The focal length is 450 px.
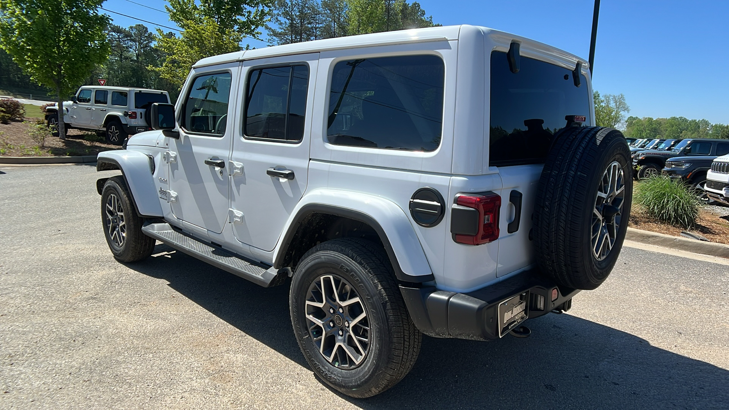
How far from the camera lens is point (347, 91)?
2.86m

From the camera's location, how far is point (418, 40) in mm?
2467

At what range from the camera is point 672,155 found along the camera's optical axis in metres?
14.6

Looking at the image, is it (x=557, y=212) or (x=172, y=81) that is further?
(x=172, y=81)

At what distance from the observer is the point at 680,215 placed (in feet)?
24.8

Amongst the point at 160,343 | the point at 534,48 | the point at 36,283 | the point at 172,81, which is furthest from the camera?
the point at 172,81

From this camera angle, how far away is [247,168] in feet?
11.3

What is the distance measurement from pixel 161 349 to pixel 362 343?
1576 mm

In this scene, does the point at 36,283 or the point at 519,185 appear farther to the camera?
the point at 36,283

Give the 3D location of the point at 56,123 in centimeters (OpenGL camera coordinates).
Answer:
(-1232, 327, -1798)

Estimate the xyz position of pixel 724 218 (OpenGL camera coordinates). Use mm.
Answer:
(6921, -259, -8656)

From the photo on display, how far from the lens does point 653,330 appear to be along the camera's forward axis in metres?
3.87

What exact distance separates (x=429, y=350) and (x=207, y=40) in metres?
16.5

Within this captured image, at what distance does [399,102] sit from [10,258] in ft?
16.4

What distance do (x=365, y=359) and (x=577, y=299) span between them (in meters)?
2.86

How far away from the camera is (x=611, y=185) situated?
2830 millimetres

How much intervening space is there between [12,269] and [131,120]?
1233 centimetres

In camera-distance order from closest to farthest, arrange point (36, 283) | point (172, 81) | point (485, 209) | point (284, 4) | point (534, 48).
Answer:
point (485, 209) < point (534, 48) < point (36, 283) < point (172, 81) < point (284, 4)

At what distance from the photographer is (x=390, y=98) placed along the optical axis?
263 centimetres

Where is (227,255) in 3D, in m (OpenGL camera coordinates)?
(-1.14, -0.42, -3.74)

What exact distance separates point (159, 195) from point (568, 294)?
12.7 ft

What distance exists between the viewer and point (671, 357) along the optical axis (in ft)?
11.2

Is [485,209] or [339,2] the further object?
[339,2]
